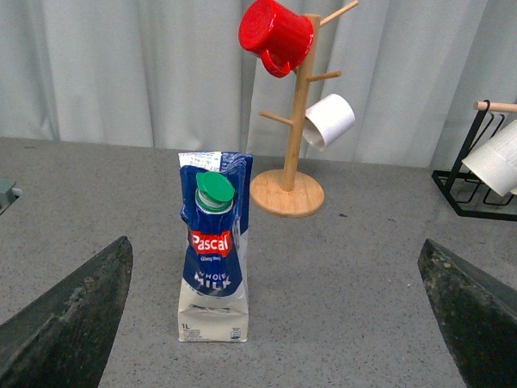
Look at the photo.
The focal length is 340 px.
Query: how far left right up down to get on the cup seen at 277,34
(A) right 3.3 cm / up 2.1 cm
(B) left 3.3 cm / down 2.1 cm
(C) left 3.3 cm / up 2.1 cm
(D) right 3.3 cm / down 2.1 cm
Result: (A) right 3.3 cm / up 2.1 cm
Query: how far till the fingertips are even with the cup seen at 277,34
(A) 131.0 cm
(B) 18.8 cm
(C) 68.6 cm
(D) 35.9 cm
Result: (D) 35.9 cm
